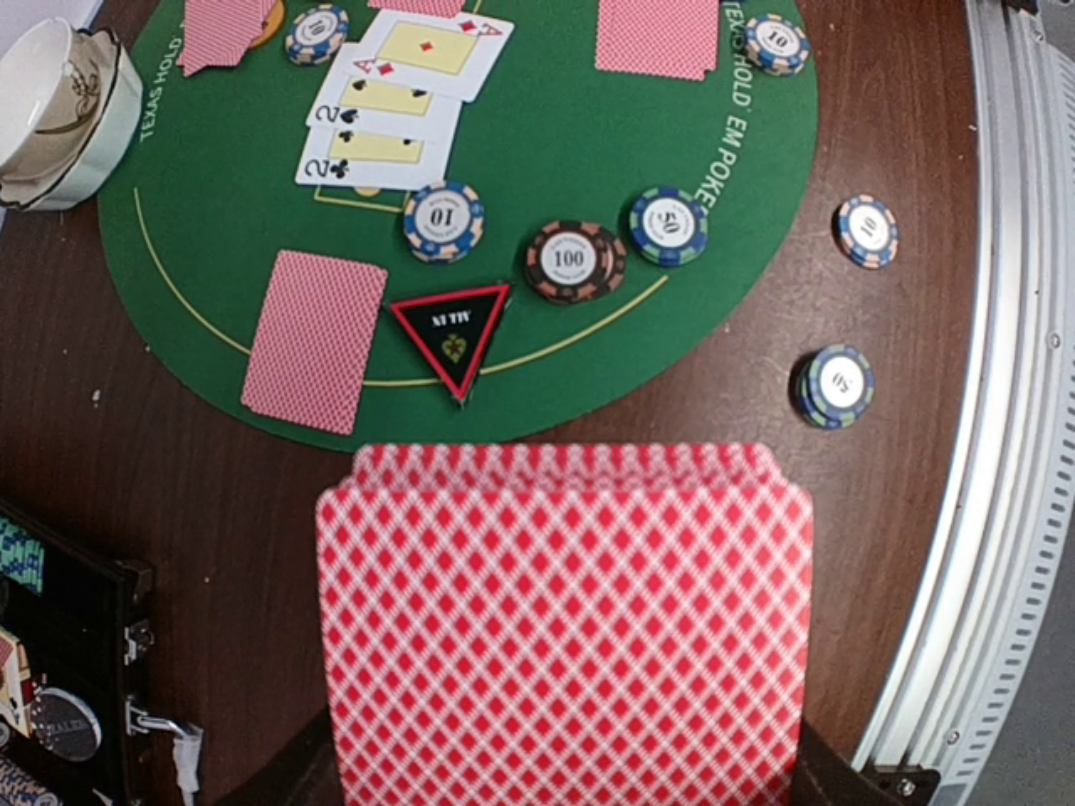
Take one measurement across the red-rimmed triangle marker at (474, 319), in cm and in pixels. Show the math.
Physical size ≈ 5.1 cm
Endpoints: (423, 357), (509, 295)
Apparent size = √((509 − 423)² + (357 − 295)²) = 106 px
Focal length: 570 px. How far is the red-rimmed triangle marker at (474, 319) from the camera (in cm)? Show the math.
Depth = focal length × physical size / apparent size = 570 × 5.1 / 106 = 27.4 cm
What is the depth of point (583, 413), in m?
0.281
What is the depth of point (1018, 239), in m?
0.277
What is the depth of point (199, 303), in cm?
28.1
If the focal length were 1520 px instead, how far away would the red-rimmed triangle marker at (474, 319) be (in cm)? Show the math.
Depth = focal length × physical size / apparent size = 1520 × 5.1 / 106 = 73.1 cm
